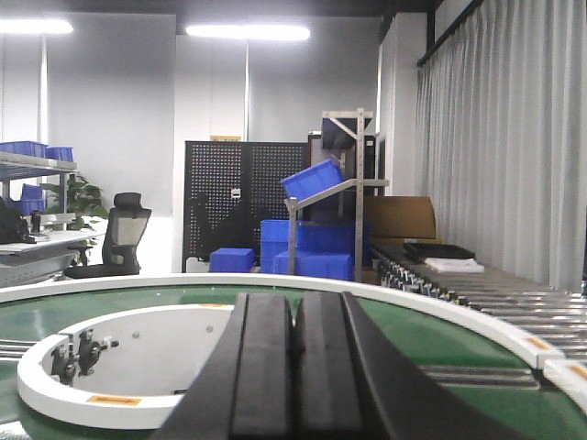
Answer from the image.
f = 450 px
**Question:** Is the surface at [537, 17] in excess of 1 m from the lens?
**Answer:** Yes.

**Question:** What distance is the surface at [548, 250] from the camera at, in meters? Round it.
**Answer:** 2.32 m from the camera.

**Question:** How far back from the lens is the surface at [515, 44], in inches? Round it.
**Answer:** Estimated at 105 in.

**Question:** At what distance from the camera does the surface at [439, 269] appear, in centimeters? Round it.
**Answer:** Around 245 cm.

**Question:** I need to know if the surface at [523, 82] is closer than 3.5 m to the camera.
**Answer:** Yes.

